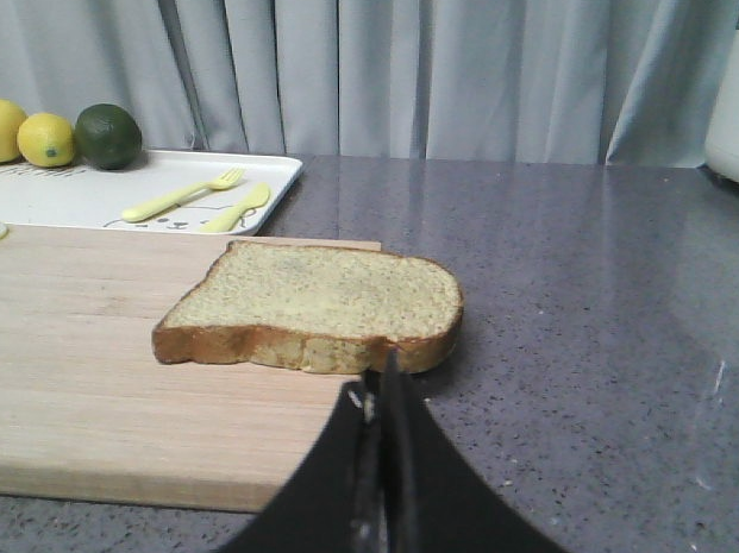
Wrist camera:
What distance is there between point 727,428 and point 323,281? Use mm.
205
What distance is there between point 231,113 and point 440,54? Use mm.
276
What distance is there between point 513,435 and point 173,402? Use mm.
147
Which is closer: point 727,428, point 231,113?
point 727,428
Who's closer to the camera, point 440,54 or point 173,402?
point 173,402
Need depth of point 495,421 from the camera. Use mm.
269
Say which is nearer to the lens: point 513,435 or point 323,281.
point 513,435
